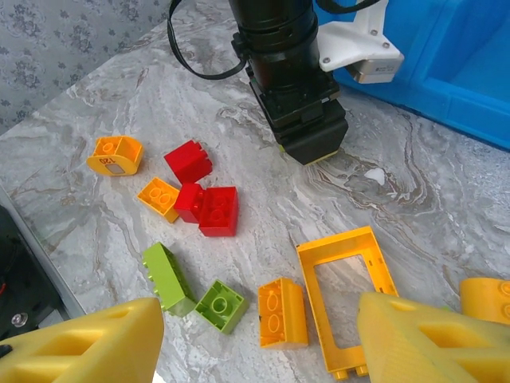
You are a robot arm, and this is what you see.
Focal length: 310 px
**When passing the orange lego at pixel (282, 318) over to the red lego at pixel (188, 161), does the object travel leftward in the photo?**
yes

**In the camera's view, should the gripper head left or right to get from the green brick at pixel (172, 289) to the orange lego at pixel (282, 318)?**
right

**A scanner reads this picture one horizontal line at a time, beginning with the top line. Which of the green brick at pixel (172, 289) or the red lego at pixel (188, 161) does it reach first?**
the red lego

